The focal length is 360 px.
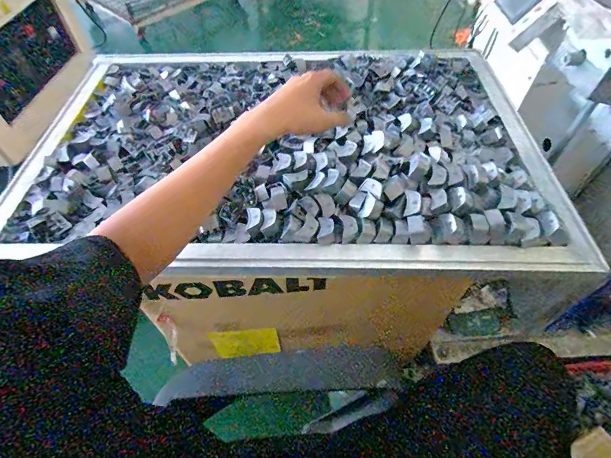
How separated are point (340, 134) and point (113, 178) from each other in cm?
37.6

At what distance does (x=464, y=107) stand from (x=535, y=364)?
26.91 inches

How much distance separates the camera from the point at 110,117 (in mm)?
669

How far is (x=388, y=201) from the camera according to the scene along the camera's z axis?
509 millimetres

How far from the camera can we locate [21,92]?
168.3 cm

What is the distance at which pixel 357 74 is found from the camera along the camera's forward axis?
721 millimetres

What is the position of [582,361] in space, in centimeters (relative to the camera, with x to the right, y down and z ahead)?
(69.8, 33.4, 95.2)

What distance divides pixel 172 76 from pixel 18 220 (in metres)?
0.426

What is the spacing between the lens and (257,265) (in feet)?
1.610

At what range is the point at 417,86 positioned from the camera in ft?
2.316

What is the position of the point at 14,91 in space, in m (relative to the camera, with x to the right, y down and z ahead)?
(-1.383, -0.652, 1.656)

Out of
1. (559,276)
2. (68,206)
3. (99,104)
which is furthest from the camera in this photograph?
(559,276)

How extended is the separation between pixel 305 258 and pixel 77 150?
0.453 metres

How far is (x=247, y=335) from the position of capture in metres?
0.697

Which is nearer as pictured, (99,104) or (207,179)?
(207,179)

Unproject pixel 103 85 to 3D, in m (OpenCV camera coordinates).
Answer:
(-0.440, -0.312, 0.764)

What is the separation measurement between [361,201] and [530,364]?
0.747 metres

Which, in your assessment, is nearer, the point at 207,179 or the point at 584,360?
the point at 207,179

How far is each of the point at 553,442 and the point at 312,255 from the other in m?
0.805

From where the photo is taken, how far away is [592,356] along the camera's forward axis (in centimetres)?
95.4

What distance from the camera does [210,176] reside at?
0.413 m

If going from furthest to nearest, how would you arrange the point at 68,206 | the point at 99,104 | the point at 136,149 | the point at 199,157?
the point at 99,104 → the point at 136,149 → the point at 68,206 → the point at 199,157

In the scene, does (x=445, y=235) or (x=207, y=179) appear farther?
(x=445, y=235)
